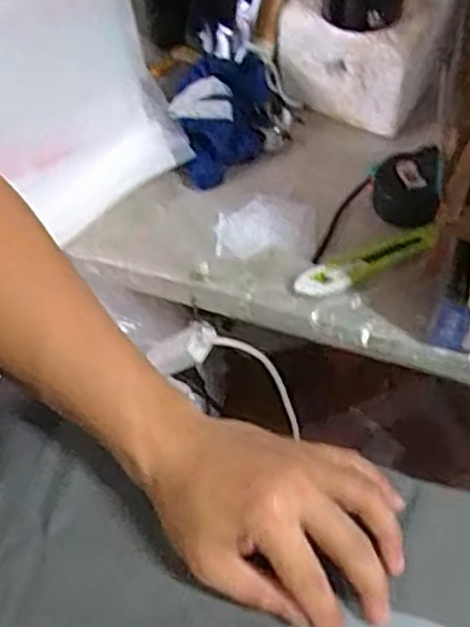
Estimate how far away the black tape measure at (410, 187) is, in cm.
70.8
